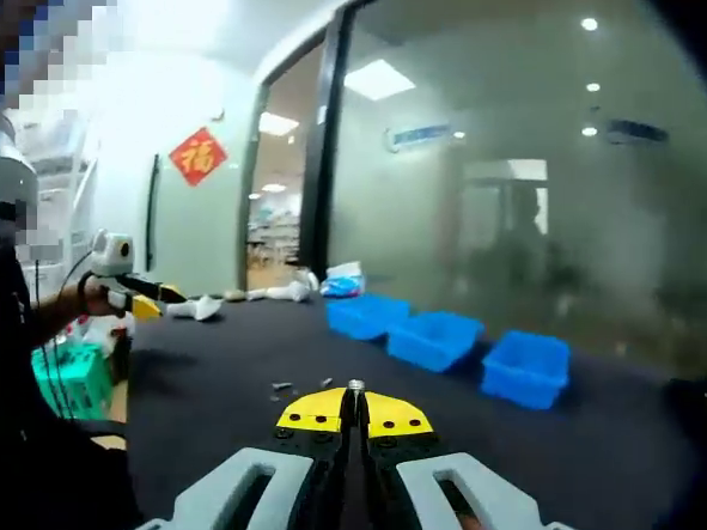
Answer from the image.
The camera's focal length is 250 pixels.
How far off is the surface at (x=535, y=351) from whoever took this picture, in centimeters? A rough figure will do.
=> 34 cm
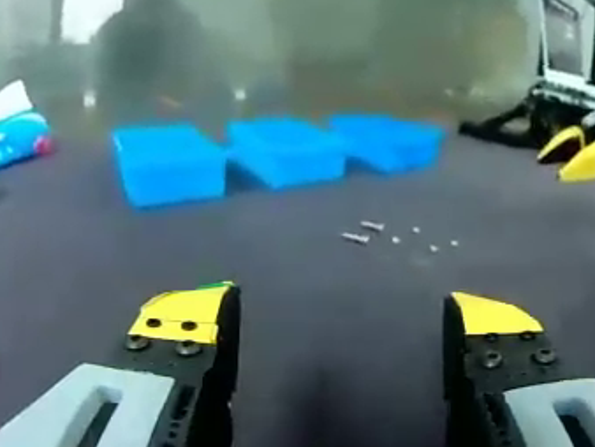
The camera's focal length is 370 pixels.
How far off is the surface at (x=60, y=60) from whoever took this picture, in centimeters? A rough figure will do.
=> 50 cm
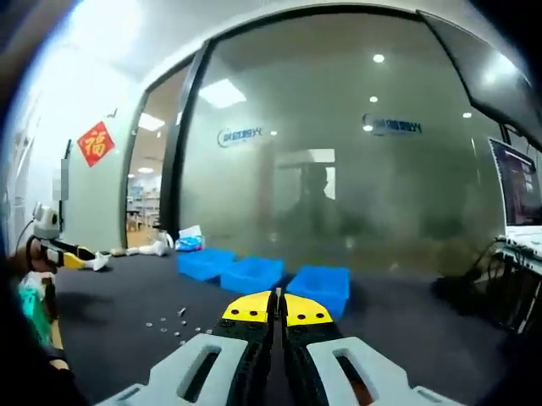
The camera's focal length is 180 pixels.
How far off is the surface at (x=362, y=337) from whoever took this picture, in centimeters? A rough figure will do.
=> 21 cm
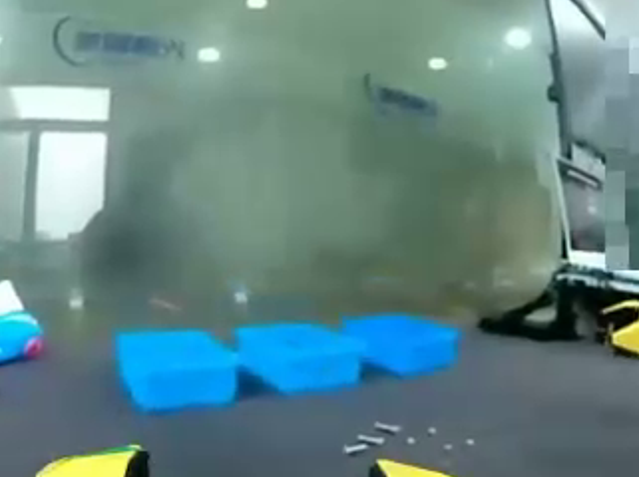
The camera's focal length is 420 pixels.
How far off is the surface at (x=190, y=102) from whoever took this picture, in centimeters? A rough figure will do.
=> 71 cm
